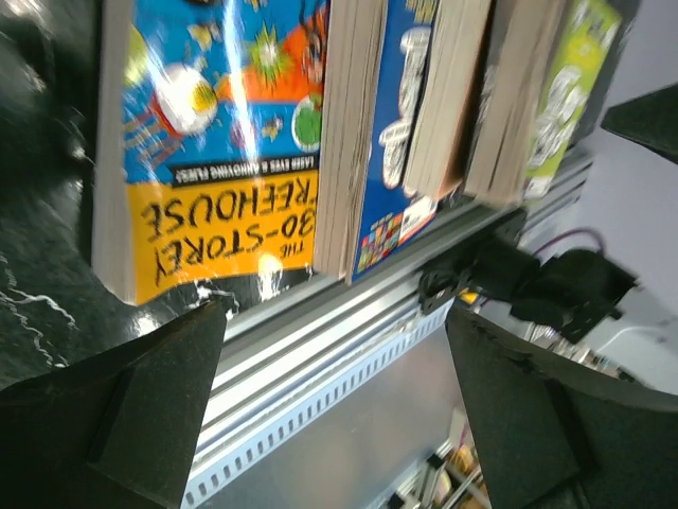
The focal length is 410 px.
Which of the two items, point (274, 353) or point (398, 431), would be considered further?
point (398, 431)

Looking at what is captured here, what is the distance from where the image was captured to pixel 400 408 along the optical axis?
1.806ft

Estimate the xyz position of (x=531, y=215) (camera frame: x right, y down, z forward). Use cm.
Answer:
(26.2, -5.9, 56.5)

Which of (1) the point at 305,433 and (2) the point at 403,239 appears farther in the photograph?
(1) the point at 305,433

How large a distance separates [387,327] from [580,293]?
7.11 inches

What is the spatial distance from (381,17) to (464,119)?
0.264 ft

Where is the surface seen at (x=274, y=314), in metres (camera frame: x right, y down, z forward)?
(-0.048, 0.041, 0.302)

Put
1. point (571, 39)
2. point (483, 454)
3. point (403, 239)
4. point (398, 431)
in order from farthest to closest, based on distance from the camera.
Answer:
point (398, 431) > point (571, 39) > point (403, 239) > point (483, 454)

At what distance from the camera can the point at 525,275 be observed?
42.5 cm

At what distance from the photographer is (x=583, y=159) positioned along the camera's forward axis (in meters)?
0.623

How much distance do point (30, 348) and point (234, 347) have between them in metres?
0.122

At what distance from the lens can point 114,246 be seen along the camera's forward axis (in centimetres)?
17.5

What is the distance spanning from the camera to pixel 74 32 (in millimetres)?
154

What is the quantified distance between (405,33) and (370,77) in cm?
2.8

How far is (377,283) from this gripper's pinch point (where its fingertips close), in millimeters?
230

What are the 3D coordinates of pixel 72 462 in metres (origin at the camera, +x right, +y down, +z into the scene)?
(-0.043, 0.032, 0.065)

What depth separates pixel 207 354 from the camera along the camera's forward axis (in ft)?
0.421

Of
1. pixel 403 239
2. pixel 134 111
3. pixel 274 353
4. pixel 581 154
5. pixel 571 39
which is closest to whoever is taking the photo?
pixel 134 111

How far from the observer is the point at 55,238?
0.180 m

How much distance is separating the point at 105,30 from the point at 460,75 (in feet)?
0.552

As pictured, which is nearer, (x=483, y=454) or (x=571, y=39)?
(x=483, y=454)

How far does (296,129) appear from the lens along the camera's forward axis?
212 millimetres

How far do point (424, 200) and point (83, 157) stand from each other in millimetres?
217

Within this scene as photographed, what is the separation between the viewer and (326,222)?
0.811ft

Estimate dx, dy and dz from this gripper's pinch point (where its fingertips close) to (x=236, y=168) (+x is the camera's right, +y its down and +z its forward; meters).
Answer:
(-0.048, -0.063, 0.050)

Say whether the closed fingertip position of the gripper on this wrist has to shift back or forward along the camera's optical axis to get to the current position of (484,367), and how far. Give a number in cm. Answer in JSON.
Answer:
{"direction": "back", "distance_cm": 3.9}

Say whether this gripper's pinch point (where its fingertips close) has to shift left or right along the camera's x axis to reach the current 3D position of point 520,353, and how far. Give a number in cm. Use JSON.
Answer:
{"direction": "right", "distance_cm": 4.4}
